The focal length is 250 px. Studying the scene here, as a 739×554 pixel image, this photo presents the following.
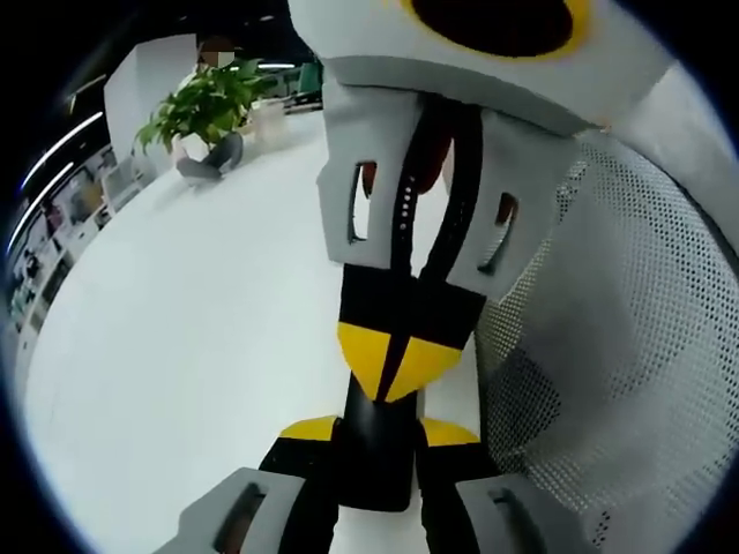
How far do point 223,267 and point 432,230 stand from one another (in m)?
0.22

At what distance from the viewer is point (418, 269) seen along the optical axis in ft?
0.66

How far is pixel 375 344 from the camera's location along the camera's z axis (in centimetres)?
9.2

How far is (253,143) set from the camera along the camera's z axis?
441 millimetres

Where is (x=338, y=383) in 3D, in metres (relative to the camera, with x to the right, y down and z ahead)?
(-0.027, 0.053, 0.142)

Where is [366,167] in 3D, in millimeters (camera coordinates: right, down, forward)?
(-5, -39, 65)

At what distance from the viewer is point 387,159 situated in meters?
0.06

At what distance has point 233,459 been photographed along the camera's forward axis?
10.4cm

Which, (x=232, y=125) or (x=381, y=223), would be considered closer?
(x=381, y=223)

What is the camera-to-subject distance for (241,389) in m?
0.14

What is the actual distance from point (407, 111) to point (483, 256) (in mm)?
50

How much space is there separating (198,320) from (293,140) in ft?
1.98

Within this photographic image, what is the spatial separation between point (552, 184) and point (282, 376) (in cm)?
16.9

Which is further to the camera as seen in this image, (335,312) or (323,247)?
(323,247)

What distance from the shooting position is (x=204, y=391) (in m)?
0.13

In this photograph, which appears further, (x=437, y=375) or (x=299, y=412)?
(x=299, y=412)

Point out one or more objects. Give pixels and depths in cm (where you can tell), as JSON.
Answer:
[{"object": "remote", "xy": [375, 468], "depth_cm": 9.2}, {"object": "white table", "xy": [173, 346]}, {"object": "plant", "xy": [206, 104]}, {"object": "mesh chair", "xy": [601, 346]}]

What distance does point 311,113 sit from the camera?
100.2 cm
